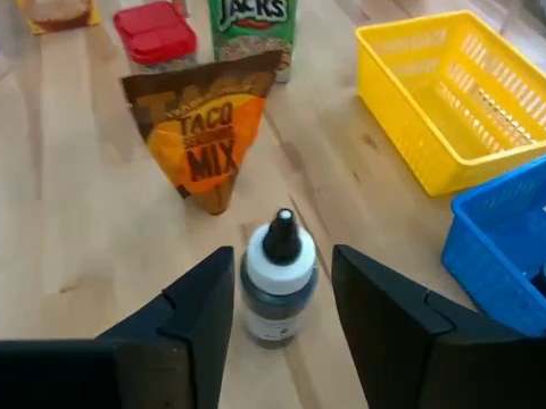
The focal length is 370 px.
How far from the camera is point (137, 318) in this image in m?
0.064

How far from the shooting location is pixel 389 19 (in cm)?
41.7

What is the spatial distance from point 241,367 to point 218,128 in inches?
5.49

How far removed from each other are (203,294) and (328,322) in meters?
0.167

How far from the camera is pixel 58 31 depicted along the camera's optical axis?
1.255ft

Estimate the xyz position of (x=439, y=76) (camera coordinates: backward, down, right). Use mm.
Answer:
(-349, -119, 154)

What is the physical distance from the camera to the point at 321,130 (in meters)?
0.315

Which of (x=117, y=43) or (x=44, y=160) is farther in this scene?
(x=117, y=43)

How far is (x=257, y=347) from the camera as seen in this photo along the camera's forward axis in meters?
0.214

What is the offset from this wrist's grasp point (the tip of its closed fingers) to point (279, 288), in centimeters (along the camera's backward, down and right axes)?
(-3.4, 1.4, -0.3)

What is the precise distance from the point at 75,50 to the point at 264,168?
0.245 meters

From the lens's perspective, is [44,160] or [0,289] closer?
[0,289]

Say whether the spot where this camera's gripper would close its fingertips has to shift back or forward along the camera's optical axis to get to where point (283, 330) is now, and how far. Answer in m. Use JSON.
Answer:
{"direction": "forward", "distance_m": 0.073}

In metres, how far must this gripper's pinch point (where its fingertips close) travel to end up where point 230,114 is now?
0.133

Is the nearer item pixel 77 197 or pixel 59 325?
pixel 59 325

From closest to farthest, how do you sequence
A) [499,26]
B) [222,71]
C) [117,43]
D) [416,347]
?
[416,347] < [222,71] < [117,43] < [499,26]

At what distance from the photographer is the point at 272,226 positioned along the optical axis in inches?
5.33

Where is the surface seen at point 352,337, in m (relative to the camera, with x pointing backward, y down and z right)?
(-0.093, 0.033, 0.020)

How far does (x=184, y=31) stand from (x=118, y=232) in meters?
0.147

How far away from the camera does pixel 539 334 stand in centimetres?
19.5

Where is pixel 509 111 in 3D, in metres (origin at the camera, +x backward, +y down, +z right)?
(-0.300, -0.073, 0.187)

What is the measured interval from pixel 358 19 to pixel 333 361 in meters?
0.363

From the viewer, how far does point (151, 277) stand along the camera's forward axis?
0.235 metres

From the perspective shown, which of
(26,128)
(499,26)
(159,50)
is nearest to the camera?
(159,50)

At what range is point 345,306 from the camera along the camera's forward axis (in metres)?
0.096

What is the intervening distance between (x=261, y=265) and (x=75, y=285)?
15.2 cm

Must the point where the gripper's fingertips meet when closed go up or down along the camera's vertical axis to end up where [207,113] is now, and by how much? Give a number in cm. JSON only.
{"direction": "up", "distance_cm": 6.9}
